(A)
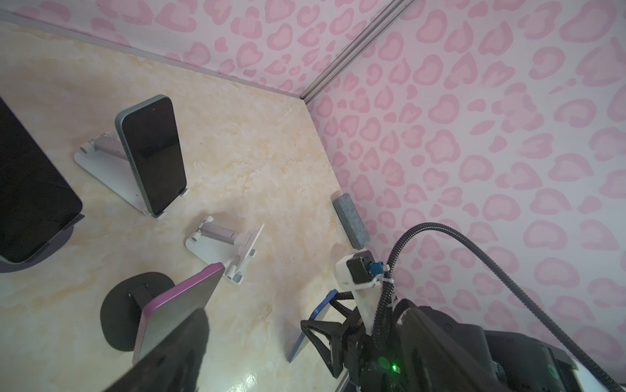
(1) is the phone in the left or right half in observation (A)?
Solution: Left
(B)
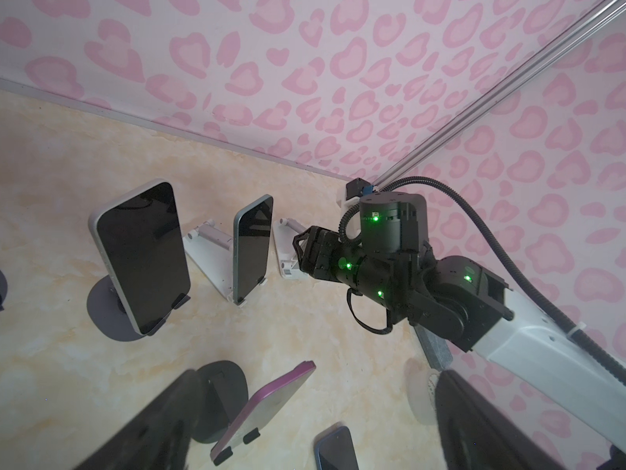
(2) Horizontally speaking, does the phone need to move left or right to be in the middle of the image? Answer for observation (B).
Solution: Right
